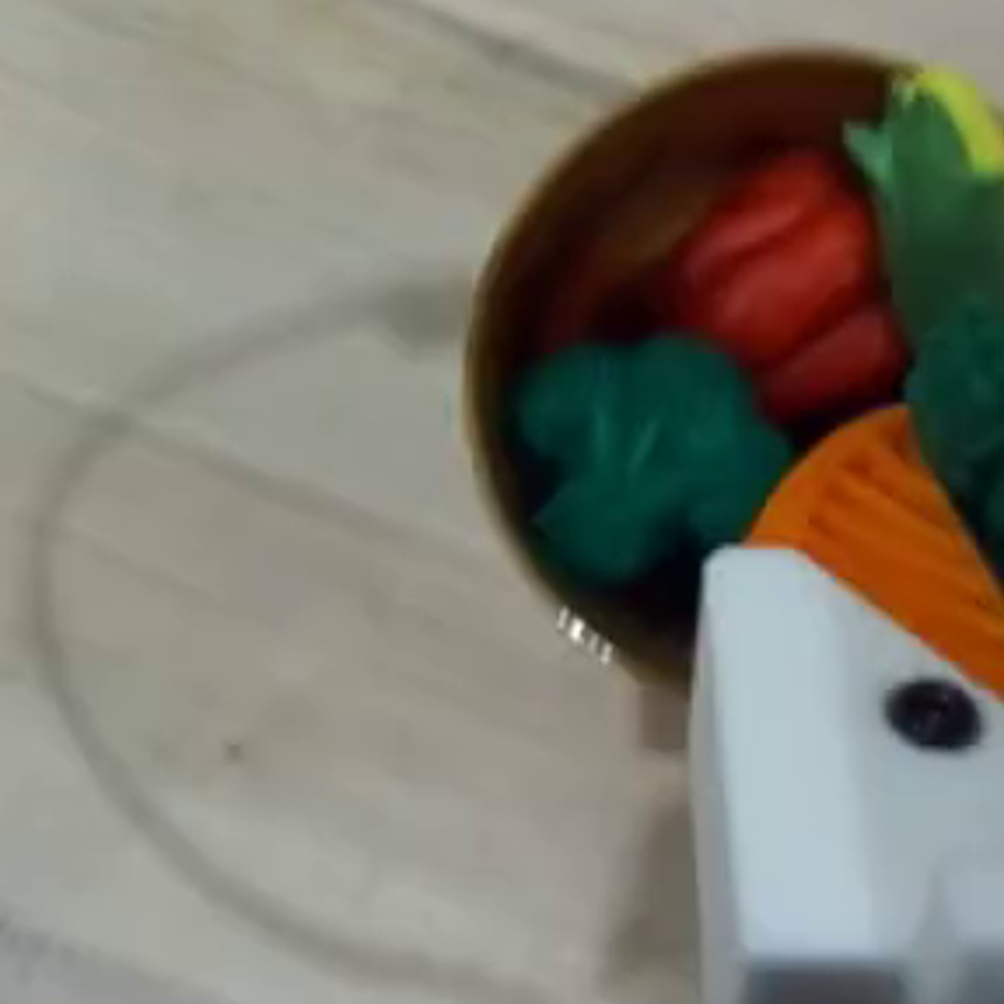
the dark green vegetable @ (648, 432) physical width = 46 mm
